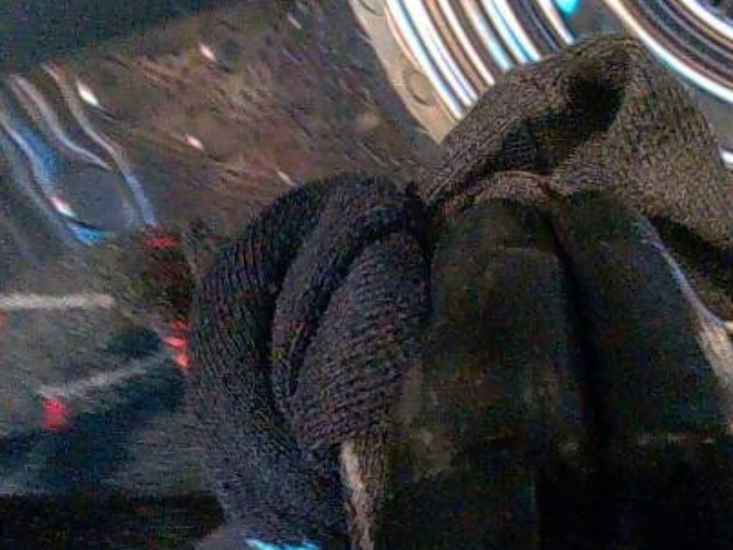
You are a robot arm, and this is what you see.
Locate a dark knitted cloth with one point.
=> <290, 343>
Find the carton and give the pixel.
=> This photo doesn't show any carton.
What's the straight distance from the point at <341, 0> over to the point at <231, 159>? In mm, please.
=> 118 millimetres
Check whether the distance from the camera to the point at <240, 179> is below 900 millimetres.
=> yes
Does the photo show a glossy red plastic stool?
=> no
